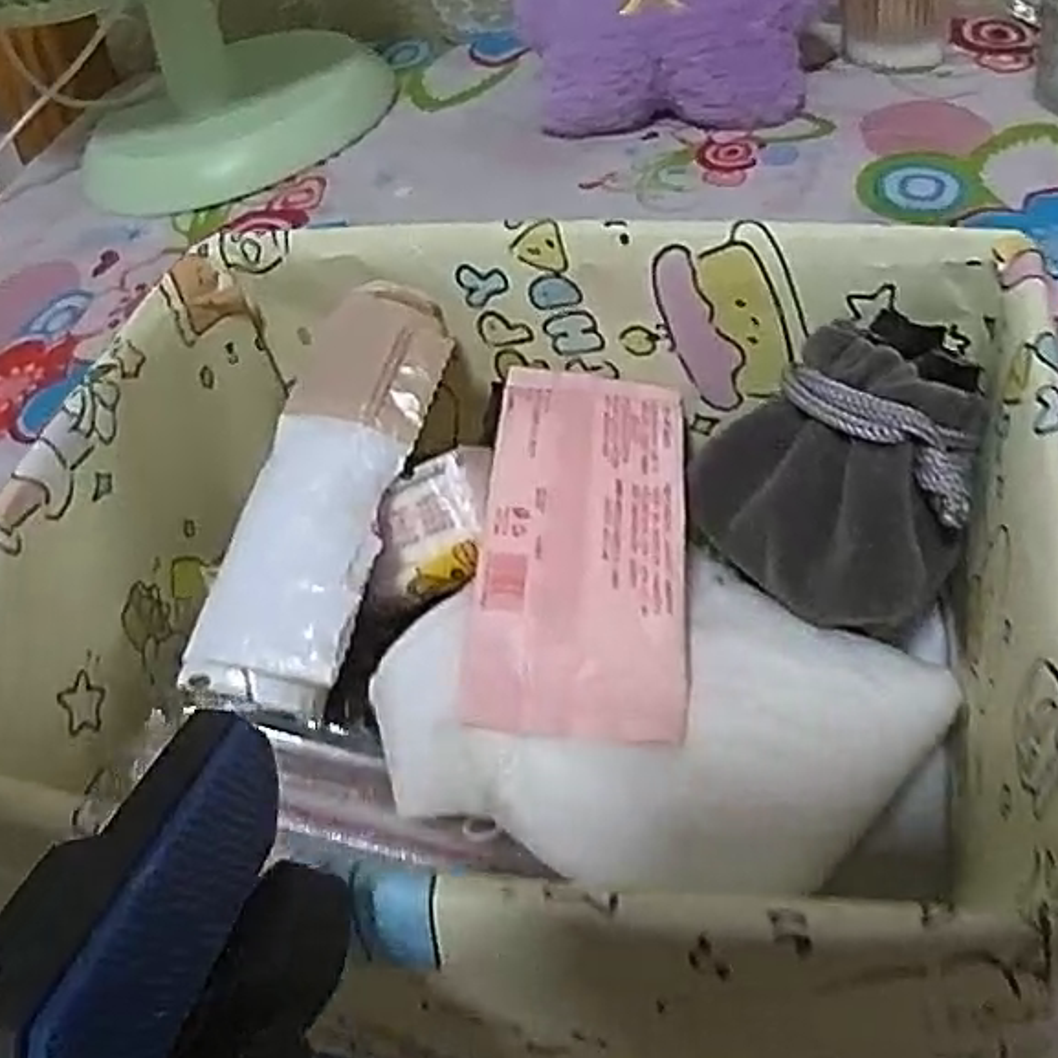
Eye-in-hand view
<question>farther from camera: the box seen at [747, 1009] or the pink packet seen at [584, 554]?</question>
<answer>the pink packet</answer>
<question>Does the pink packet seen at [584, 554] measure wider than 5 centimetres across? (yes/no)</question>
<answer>no</answer>
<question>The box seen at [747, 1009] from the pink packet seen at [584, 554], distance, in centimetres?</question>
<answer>9.6 centimetres</answer>
